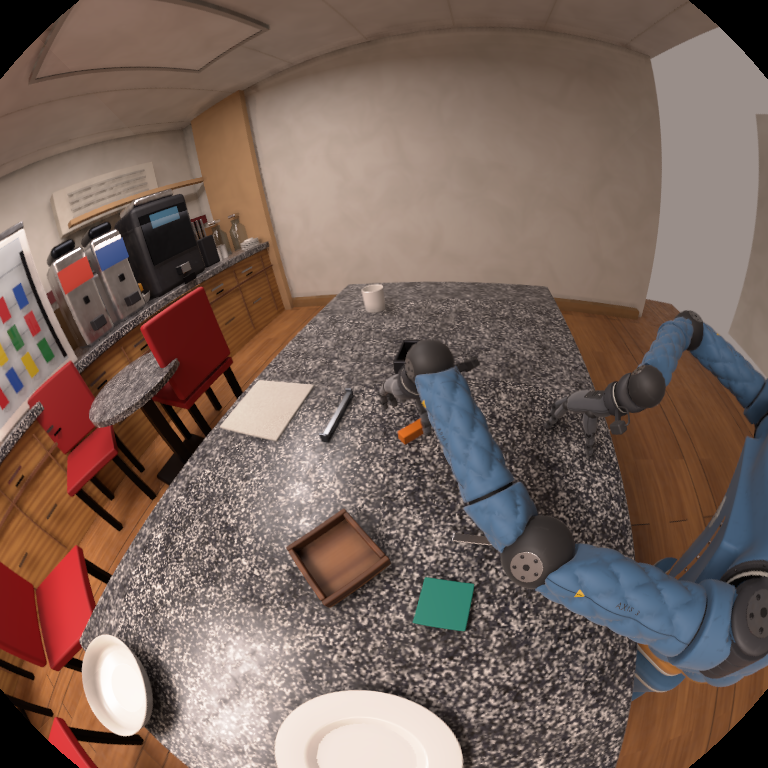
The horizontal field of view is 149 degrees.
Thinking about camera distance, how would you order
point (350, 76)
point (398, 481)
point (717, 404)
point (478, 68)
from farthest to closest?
1. point (350, 76)
2. point (478, 68)
3. point (717, 404)
4. point (398, 481)

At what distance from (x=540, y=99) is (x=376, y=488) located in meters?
3.108

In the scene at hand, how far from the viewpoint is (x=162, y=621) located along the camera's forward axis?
321 mm

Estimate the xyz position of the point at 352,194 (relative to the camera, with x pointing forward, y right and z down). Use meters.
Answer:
(2.536, -0.316, -1.903)

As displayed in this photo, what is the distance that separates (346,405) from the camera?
0.748m

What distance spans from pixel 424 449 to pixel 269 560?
1.265ft

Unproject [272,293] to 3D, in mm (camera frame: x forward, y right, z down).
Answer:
(3206, -1315, -1068)

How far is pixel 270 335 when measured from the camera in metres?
2.975

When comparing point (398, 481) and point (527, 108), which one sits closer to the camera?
point (398, 481)

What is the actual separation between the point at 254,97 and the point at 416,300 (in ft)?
10.666

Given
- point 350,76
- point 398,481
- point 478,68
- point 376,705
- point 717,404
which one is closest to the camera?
point 376,705

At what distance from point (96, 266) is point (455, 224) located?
3075 mm

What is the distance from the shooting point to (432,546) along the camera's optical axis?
0.441 m

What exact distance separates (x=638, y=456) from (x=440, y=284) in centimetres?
146.8

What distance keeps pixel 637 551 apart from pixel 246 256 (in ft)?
12.448

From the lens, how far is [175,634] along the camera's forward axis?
12.02 inches

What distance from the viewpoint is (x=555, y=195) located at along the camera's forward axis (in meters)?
1.979

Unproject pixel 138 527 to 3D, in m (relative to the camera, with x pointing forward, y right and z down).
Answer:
(1.242, -1.540, 0.900)

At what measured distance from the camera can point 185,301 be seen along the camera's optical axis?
4.217 feet

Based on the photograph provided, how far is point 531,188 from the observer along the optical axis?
202.2 cm

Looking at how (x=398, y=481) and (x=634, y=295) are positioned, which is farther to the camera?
(x=634, y=295)

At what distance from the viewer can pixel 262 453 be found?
0.662 meters

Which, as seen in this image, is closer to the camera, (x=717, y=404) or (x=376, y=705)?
(x=376, y=705)
